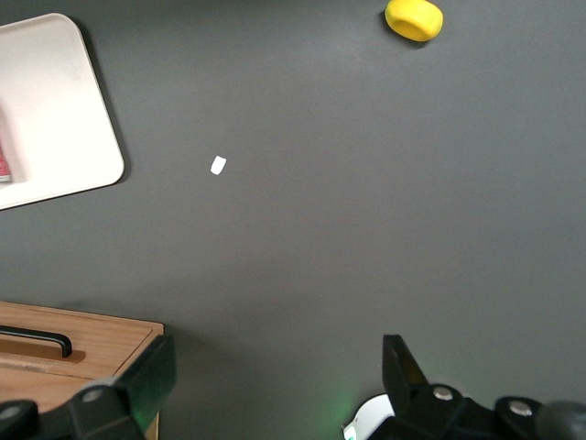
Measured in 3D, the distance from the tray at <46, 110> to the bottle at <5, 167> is 12.2 cm.
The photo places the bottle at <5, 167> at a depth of 58.8 cm.
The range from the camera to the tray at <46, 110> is 57.3 cm.
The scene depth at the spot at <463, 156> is 59.2 cm.
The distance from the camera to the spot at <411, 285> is 64.0 cm.
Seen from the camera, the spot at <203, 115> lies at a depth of 57.8 cm.
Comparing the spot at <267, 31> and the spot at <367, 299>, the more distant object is the spot at <367, 299>.
